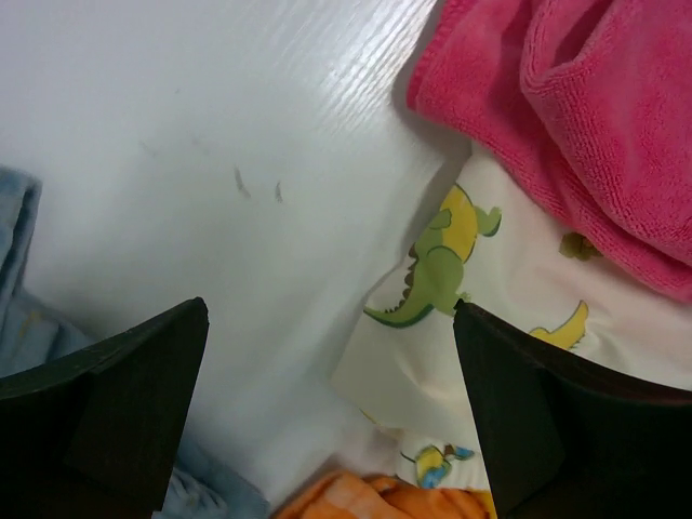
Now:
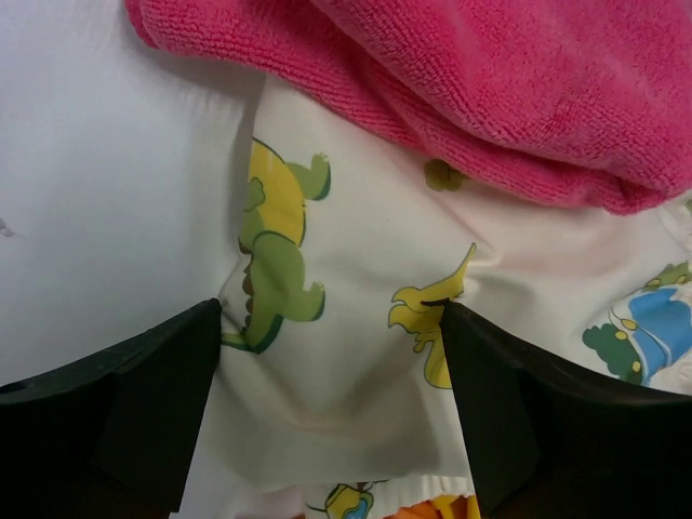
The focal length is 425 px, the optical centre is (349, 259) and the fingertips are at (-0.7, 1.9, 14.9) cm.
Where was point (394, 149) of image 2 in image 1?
[545, 218]
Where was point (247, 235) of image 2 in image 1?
[423, 245]
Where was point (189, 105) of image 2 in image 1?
[413, 150]
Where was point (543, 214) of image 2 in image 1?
[652, 297]
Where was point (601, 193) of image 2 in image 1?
out of view
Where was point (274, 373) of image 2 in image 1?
[406, 346]
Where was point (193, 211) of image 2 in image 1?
[387, 218]
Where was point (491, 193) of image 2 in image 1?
[613, 270]
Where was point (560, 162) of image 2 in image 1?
[678, 261]
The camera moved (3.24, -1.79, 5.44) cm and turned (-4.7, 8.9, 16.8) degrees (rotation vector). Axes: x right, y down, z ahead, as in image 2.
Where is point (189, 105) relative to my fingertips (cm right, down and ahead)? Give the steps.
In image 1: (413, 150)
Lens distortion: small
Corrected for the turn = (413, 150) rotated by (4.7, -8.9, -16.8) degrees = (308, 109)
Shift in x = 308 - 189 = 119 px
Pixels from centre = 308 - 349 = -41 px
Depth = (focal length * move right - pixels from centre * move ahead) / shift = (425 * 3.24 - (-41) * 5.44) / 119 = (1377 - (-223.04)) / 119 = 1600.04 / 119 = 13.4 cm
Right of the camera = (x - centre x) * depth / focal length = (189 - 349) * 13.4 / 425 = -5.0 cm
Down from the camera = (y - centre y) * depth / focal length = (105 - 259) * 13.4 / 425 = -4.9 cm
Offset = (right, down, depth) - fingertips = (-5.0, -4.9, 13.4) - (-0.7, 1.9, 14.9) = (-4.3, -6.8, -1.5) cm
Between the fingers? no
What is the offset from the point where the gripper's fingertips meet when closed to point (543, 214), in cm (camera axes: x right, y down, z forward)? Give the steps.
In image 1: (652, 297)
Lens distortion: small
Corrected for the turn = (652, 297) rotated by (4.7, -8.9, -16.8) degrees = (557, 188)
Shift in y = 188 - 214 = -26 px
Pixels from centre = 188 - 259 = -71 px
Depth = (focal length * move down - pixels from centre * move ahead) / shift = (425 * (-1.79) - (-71) * 5.44) / (-26) = (-760.75 - (-386.24)) / (-26) = -374.51 / (-26) = 14.4 cm
Right of the camera = (x - centre x) * depth / focal length = (543 - 349) * 14.4 / 425 = 6.6 cm
Down from the camera = (y - centre y) * depth / focal length = (214 - 259) * 14.4 / 425 = -1.5 cm
Offset = (right, down, depth) - fingertips = (6.6, -1.5, 14.4) - (-0.7, 1.9, 14.9) = (7.3, -3.4, -0.5) cm
Between the fingers? no
